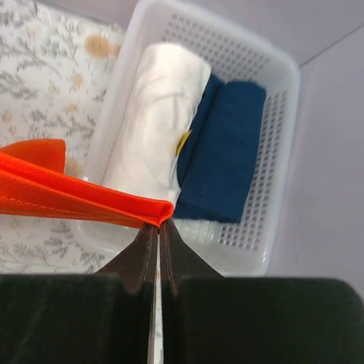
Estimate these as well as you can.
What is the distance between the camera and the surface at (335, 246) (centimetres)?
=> 33.2 centimetres
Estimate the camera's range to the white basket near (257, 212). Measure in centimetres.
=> 44.1 centimetres
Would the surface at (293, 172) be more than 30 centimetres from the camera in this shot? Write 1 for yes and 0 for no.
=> 1
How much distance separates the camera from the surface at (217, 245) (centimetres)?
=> 47.7 centimetres
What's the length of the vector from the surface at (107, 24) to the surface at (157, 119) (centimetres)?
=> 20.5 centimetres
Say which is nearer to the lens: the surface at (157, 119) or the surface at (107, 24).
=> The surface at (157, 119)
